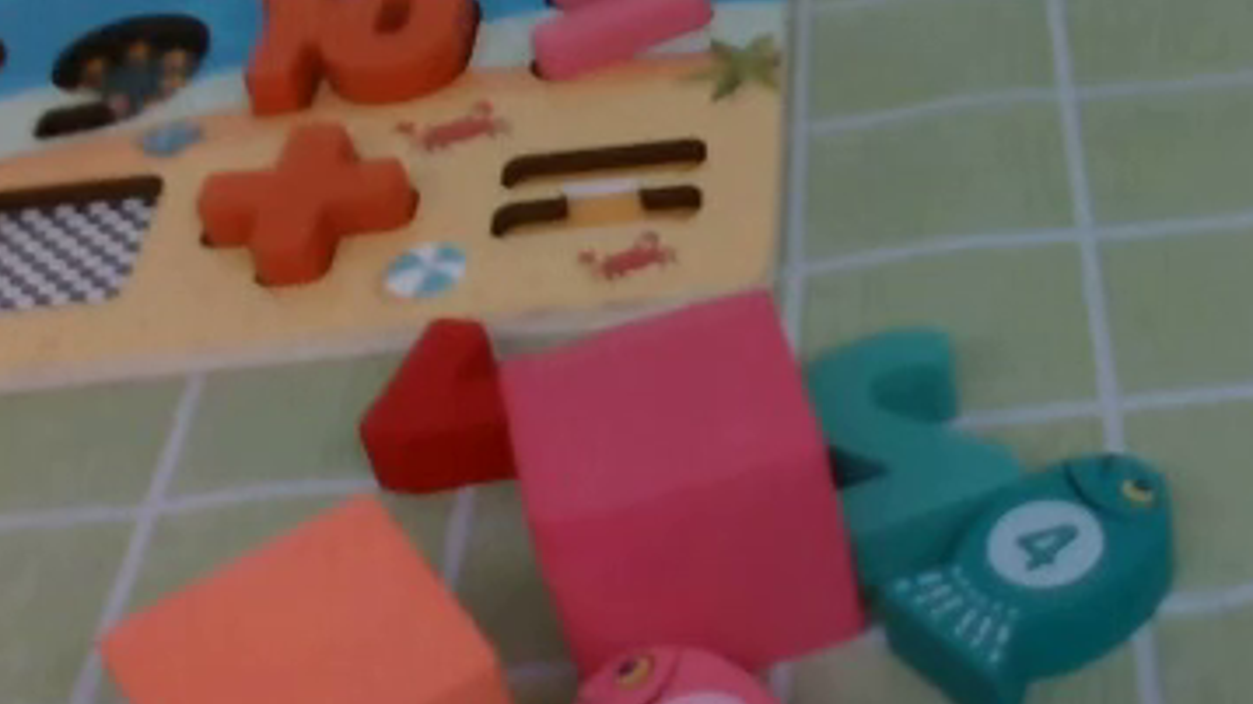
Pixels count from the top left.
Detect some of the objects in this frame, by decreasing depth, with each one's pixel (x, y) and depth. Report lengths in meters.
orange plus sign: [292, 218], 0.339 m
red cube: [673, 467], 0.255 m

